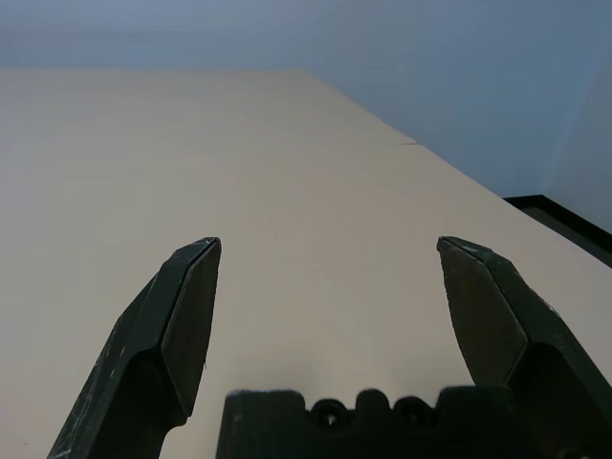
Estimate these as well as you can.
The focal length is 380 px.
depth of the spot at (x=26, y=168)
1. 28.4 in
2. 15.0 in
2
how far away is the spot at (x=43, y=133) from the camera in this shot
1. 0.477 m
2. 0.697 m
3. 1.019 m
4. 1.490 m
1
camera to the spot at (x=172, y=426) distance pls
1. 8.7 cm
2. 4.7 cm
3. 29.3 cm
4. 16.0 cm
1
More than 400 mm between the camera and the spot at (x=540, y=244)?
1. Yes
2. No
2
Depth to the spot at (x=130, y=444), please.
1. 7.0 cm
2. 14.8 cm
1
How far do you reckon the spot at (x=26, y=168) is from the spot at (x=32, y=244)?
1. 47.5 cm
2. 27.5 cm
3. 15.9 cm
3
